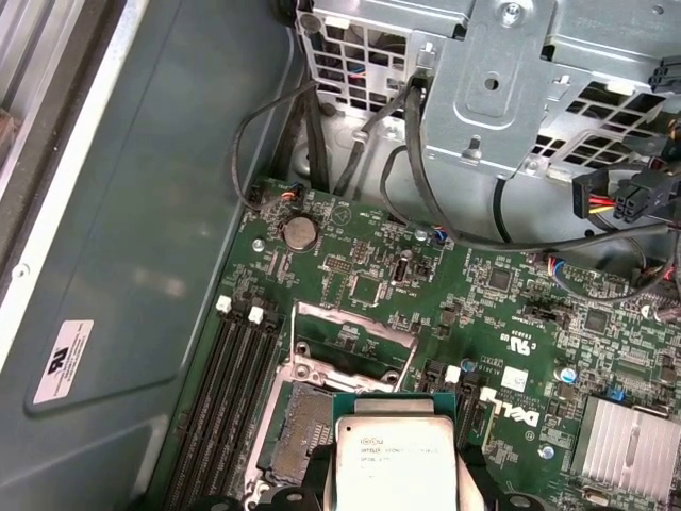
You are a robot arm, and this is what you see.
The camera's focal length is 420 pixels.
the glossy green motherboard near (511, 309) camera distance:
24.0 cm
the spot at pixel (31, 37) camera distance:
28.4 cm
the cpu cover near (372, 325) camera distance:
20.1 cm
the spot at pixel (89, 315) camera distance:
16.5 cm
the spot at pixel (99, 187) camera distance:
14.8 cm
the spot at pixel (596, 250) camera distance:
24.9 cm
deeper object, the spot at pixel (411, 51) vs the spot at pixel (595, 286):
the spot at pixel (595, 286)
